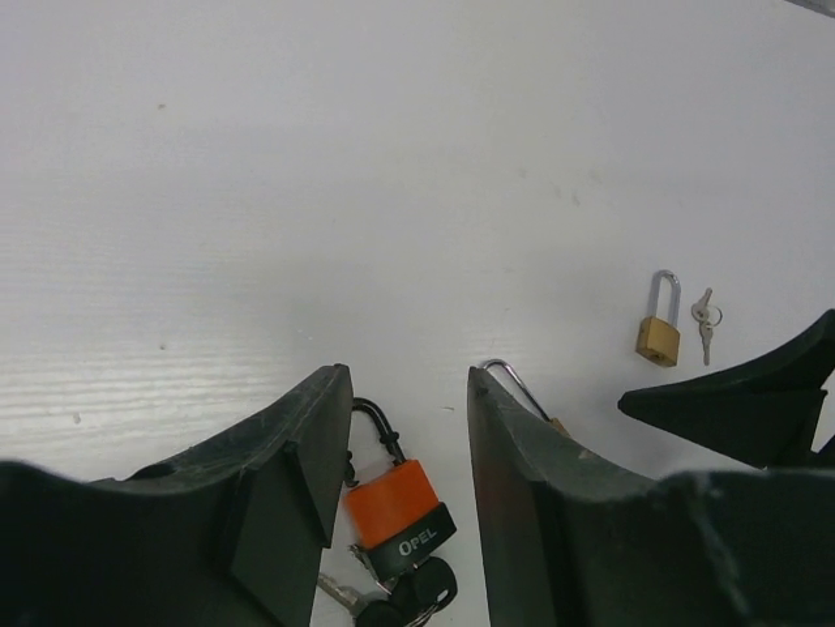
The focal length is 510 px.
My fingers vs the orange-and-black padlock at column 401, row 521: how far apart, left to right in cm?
Left 0.6 cm.
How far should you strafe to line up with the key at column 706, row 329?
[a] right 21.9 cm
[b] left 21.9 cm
[a] right 21.9 cm
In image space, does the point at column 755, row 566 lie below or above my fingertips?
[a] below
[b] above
[a] below
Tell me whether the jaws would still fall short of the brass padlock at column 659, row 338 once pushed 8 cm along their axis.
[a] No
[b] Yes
[b] Yes
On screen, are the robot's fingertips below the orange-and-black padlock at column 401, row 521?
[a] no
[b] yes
[a] no
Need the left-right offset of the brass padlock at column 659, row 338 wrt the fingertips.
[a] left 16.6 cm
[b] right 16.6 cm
[b] right 16.6 cm
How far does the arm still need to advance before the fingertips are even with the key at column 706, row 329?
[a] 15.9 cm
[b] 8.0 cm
[a] 15.9 cm
